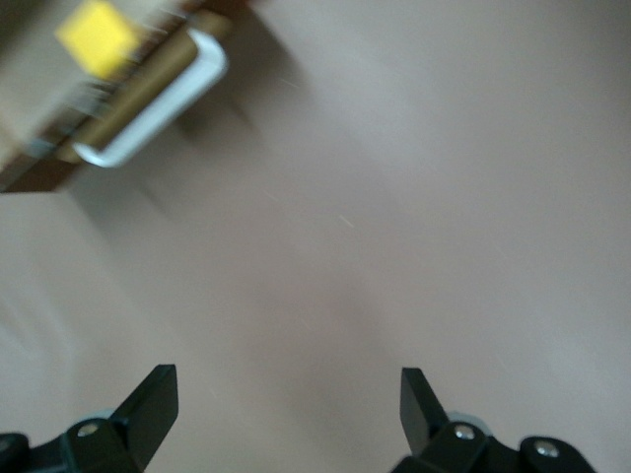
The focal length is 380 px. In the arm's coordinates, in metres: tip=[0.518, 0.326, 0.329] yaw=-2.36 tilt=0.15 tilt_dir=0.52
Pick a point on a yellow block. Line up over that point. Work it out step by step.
Yellow block: at (97, 34)
Going straight down, the gripper lands at: (345, 264)
Gap right in the picture ≈ -0.213 m
Gap up in the picture ≈ 0.231 m
Picture right, in the arm's axes = (cos(yaw), sin(yaw)) = (cos(-2.36), sin(-2.36)) = (-0.710, -0.704)
Picture up, in the arm's axes = (-sin(yaw), cos(yaw)) = (0.704, -0.710)
Move = gap right · picture right + gap up · picture up = -0.213 · (-0.710, -0.704) + 0.231 · (0.704, -0.710) = (0.314, -0.014) m
Goal = tip + move = (0.518, 0.326) + (0.314, -0.014) = (0.832, 0.312) m
Distance to move = √(0.314² + (-0.014)²) = 0.314 m
Already lined up (within 0.02 m)? 0.314 ≥ 0.02, so no
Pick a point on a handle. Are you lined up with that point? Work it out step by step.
Handle: at (209, 66)
Going straight down, the gripper lands at: (345, 264)
Gap right in the picture ≈ -0.123 m
Gap up in the picture ≈ 0.211 m
Picture right, in the arm's axes = (cos(yaw), sin(yaw)) = (cos(-2.36), sin(-2.36)) = (-0.710, -0.704)
Picture up, in the arm's axes = (-sin(yaw), cos(yaw)) = (0.704, -0.710)
Move = gap right · picture right + gap up · picture up = -0.123 · (-0.710, -0.704) + 0.211 · (0.704, -0.710) = (0.236, -0.063) m
Goal = tip + move = (0.518, 0.326) + (0.236, -0.063) = (0.754, 0.263) m
Distance to move = √(0.236² + (-0.063)²) = 0.244 m
Lined up (within 0.02 m)? 0.244 ≥ 0.02, so no
